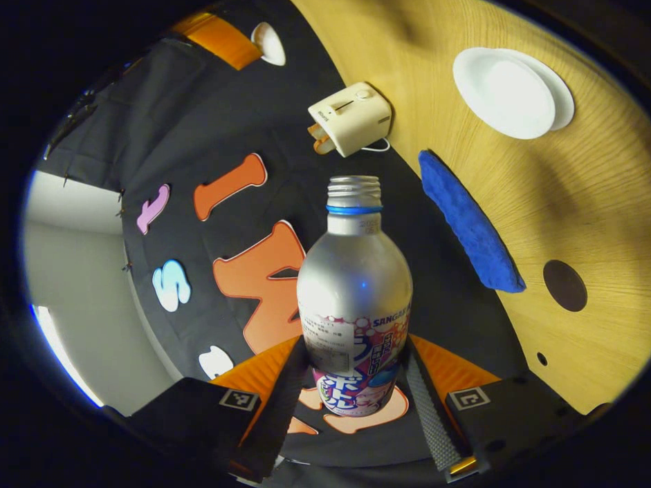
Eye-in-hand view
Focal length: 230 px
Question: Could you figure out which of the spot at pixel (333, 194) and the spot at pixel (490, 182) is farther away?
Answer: the spot at pixel (490, 182)

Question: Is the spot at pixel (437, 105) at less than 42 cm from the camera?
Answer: yes

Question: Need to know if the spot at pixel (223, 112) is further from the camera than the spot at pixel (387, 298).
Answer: yes

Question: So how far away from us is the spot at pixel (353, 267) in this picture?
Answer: roughly 9.2 cm

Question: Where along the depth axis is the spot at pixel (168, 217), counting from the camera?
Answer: roughly 67.1 cm

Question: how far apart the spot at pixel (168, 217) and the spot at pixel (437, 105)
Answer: roughly 87.5 cm

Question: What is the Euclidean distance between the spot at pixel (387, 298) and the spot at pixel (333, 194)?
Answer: roughly 5.8 cm

